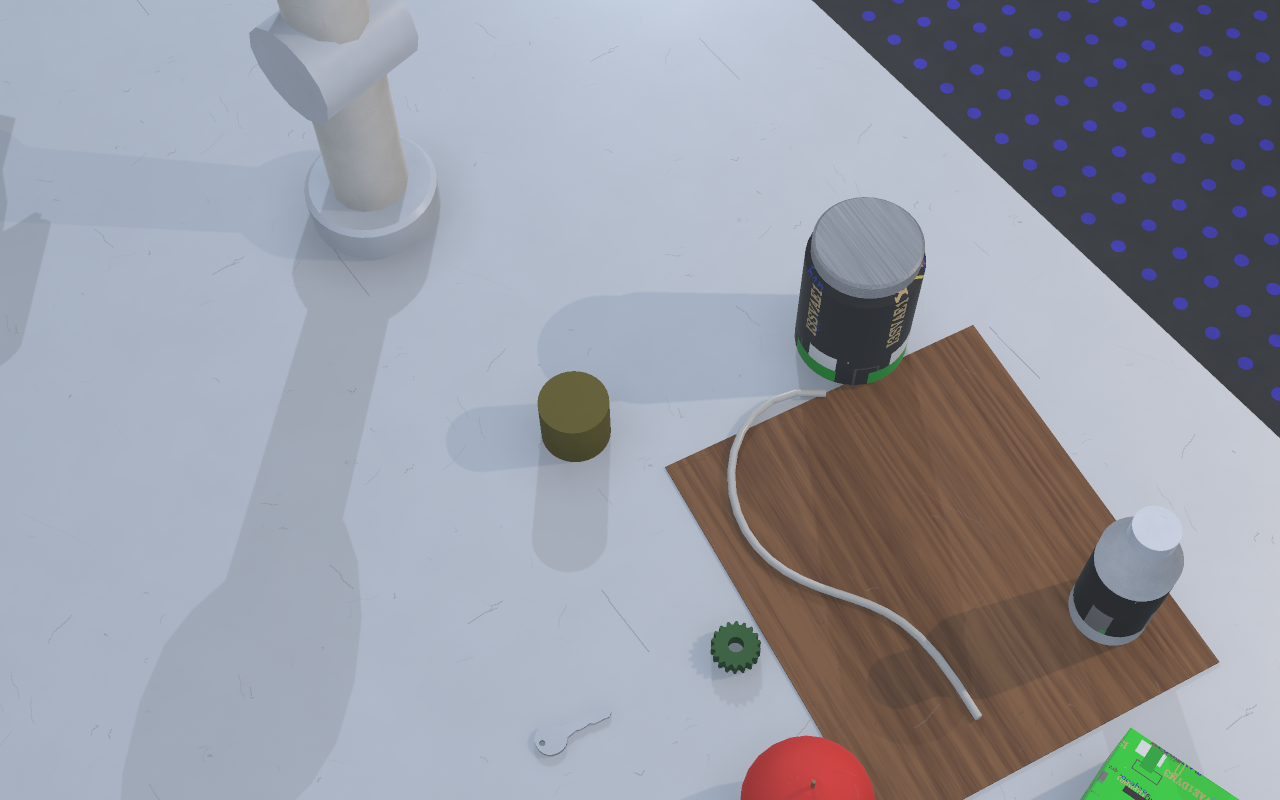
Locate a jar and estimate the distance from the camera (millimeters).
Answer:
(859,290), 1073 millimeters

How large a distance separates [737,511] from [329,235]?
1.228ft

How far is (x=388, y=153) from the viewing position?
117.7cm

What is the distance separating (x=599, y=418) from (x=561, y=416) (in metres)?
0.03

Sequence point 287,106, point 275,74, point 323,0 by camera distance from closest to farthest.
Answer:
point 323,0 < point 275,74 < point 287,106

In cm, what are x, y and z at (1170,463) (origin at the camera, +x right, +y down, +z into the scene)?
(37.2, 4.4, 114.5)

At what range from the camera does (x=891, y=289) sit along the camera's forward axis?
1.07 meters

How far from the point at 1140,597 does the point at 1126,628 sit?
5.0 centimetres

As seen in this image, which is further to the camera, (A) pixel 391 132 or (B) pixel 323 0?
(A) pixel 391 132

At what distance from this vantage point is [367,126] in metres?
1.14

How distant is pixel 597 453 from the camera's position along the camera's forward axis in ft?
3.78

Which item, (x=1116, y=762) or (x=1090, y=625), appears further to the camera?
(x=1090, y=625)

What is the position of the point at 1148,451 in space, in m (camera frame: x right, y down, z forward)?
(0.358, 0.036, 1.150)

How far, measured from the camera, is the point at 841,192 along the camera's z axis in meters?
1.26

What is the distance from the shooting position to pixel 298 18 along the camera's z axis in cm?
104.4

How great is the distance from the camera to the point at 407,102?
1.31 meters

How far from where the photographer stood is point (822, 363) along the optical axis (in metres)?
1.16

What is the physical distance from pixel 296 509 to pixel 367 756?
0.19m
